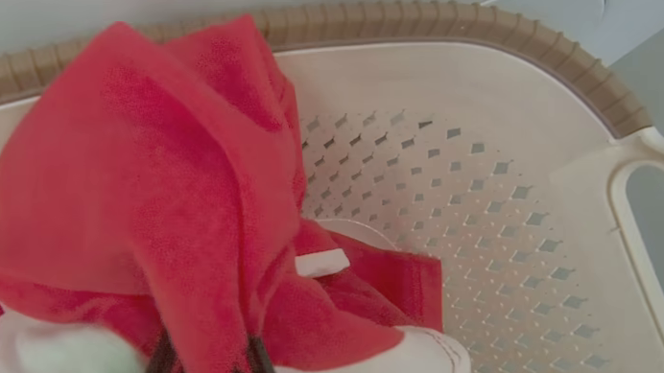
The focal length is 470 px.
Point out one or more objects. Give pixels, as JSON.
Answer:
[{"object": "clothes", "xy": [149, 186]}]

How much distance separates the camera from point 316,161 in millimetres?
238

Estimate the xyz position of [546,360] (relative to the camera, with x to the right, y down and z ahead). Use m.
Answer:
(0.097, 0.080, 0.226)

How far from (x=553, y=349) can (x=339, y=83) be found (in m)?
0.152

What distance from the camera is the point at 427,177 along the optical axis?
0.248m

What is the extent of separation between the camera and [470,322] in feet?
0.853

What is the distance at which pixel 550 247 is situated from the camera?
227mm

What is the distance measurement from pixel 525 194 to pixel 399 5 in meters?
0.105

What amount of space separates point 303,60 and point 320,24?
1.5 centimetres

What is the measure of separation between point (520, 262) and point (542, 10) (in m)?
0.108

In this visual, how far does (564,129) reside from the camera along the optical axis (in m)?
0.206

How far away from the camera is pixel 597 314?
8.32 inches

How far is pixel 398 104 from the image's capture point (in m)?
0.214

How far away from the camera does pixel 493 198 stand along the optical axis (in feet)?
0.784

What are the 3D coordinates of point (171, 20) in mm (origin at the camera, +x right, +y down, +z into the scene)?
(-55, -57, 161)
